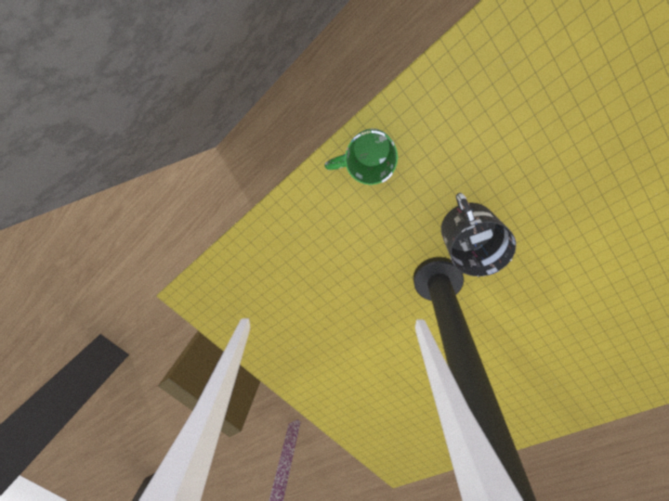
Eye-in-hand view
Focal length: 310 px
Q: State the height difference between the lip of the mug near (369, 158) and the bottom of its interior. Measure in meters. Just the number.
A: 0.08
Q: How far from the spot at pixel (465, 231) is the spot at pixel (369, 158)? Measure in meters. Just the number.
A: 0.21
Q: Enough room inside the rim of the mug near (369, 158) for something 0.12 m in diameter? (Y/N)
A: N
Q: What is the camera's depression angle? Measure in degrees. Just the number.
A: 62
